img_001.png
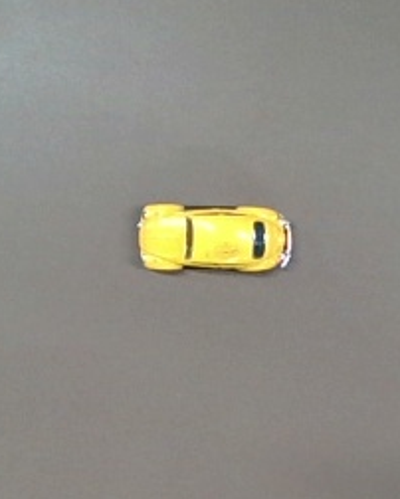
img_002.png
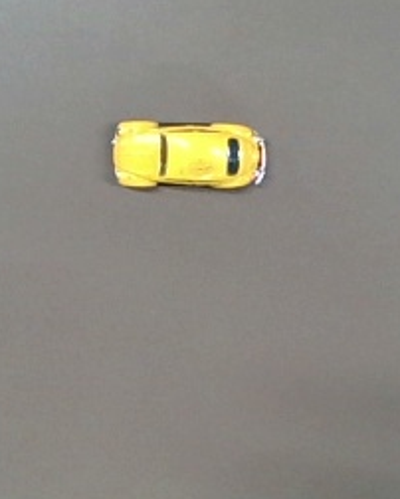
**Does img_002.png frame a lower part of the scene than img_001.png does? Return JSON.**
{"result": "yes"}

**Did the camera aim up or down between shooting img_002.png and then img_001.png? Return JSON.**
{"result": "up"}

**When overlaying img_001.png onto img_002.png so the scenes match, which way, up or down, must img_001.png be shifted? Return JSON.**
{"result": "up"}

